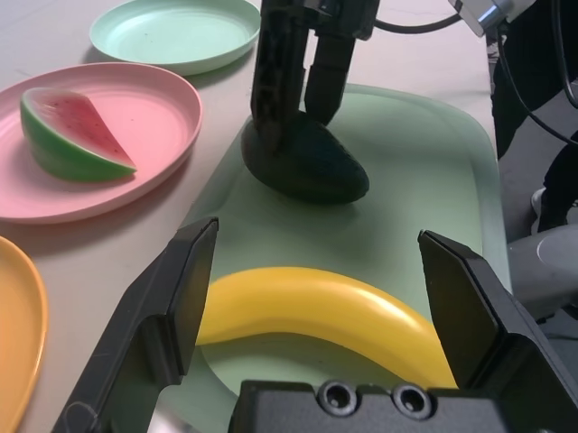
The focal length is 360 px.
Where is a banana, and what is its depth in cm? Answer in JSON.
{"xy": [331, 307], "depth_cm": 18.0}
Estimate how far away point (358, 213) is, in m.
0.266
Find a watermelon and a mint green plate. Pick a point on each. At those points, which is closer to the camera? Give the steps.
Watermelon: pixel (73, 144), depth ≈ 25.5 cm
Mint green plate: pixel (183, 36), depth ≈ 42.8 cm
Compare the depths: 25.5 < 42.8
Closer to the camera: watermelon
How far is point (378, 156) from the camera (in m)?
0.306
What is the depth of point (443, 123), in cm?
33.7
